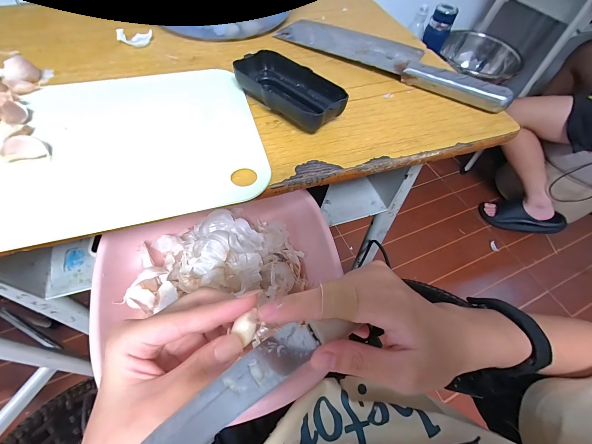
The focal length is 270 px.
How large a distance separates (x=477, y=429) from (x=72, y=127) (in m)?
0.405

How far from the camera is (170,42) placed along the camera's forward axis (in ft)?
1.060

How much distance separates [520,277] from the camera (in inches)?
44.97

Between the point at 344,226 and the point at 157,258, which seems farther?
the point at 344,226

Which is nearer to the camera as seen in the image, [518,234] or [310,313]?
[310,313]

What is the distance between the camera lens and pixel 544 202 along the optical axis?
3.832 ft

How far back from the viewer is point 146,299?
23.8 cm

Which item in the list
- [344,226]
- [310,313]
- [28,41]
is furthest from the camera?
[344,226]

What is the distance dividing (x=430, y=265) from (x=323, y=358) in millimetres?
1494

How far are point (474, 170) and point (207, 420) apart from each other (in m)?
1.766

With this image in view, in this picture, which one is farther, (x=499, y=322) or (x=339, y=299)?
(x=499, y=322)

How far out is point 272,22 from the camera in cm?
34.6

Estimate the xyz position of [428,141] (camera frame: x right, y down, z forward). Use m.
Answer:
(0.122, -0.074, 0.243)

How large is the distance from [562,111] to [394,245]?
33.22 inches

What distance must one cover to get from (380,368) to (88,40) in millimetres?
455

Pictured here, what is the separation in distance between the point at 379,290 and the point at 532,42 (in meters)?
1.947

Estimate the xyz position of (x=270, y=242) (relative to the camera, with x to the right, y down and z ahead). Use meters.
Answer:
(-0.029, 0.024, 0.299)

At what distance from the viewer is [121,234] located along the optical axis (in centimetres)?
25.6

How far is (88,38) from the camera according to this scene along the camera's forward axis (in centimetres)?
32.3

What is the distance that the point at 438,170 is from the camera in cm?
142.2

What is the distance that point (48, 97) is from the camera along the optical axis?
0.250 meters

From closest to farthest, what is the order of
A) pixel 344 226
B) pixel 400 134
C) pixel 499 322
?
pixel 499 322 → pixel 400 134 → pixel 344 226

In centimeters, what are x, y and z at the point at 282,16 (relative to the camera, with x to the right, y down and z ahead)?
(-1.9, -27.7, 35.6)
